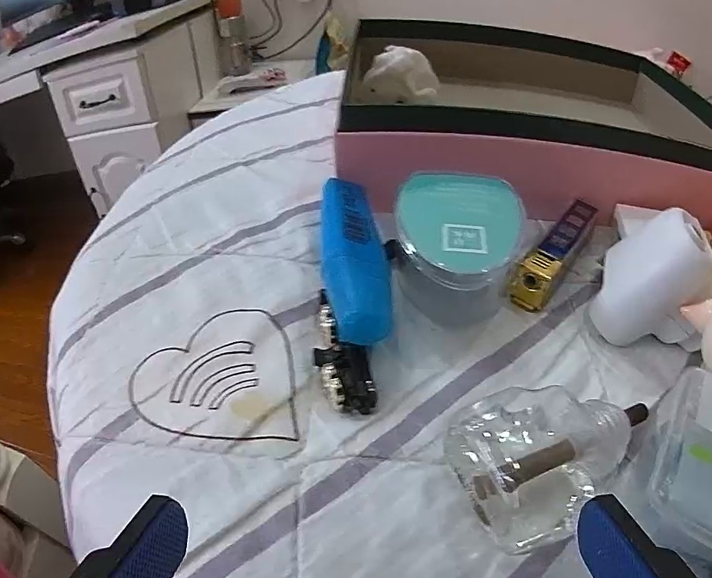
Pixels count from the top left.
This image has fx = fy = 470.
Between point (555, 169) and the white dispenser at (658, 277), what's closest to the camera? the white dispenser at (658, 277)
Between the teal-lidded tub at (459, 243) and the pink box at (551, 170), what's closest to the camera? the teal-lidded tub
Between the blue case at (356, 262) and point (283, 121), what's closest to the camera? the blue case at (356, 262)
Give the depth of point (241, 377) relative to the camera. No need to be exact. 16 centimetres
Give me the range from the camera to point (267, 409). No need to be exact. 15 centimetres
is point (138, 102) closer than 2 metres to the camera yep
